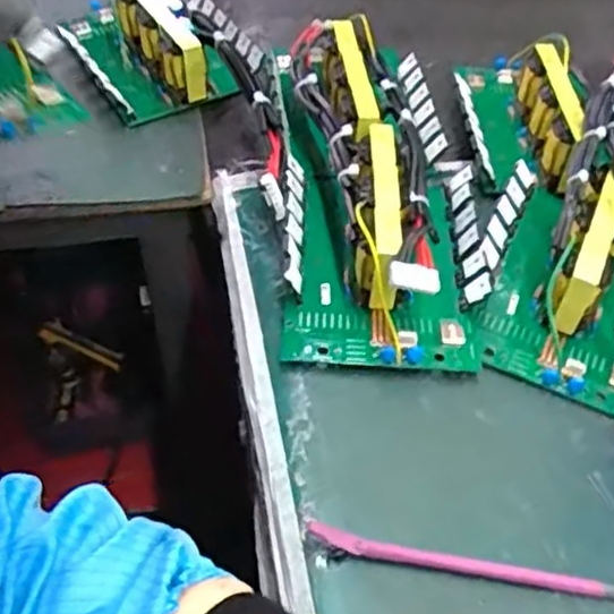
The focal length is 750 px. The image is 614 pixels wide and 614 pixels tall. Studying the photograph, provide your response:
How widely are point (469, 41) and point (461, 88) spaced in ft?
0.491

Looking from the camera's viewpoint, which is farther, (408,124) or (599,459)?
(408,124)

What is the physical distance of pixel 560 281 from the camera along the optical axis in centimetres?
46.7

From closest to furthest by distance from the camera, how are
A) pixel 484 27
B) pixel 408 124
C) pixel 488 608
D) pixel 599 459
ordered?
pixel 488 608, pixel 599 459, pixel 408 124, pixel 484 27

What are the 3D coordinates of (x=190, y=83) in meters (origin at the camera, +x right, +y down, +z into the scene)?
(-0.095, -0.184, 0.630)

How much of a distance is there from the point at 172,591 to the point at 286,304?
0.807 ft

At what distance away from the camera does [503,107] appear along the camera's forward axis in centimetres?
66.3

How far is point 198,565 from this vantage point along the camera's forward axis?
0.298 metres

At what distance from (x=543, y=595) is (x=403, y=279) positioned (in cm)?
18.7

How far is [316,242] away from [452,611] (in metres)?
0.265

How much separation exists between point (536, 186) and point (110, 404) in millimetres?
650

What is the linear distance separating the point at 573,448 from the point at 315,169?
0.987 feet

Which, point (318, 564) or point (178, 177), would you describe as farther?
point (178, 177)

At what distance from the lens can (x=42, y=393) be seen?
1006 mm

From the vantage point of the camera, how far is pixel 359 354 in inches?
18.38

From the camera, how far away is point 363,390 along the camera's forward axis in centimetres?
45.6

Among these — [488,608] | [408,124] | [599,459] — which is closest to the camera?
[488,608]

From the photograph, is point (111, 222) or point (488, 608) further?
point (111, 222)

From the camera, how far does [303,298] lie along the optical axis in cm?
49.3

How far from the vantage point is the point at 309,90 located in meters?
0.614

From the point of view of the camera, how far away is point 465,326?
484mm

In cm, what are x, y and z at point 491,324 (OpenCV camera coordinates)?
(12.2, 1.2, 49.0)

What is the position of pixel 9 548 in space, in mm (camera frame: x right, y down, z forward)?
(-110, 90, 279)
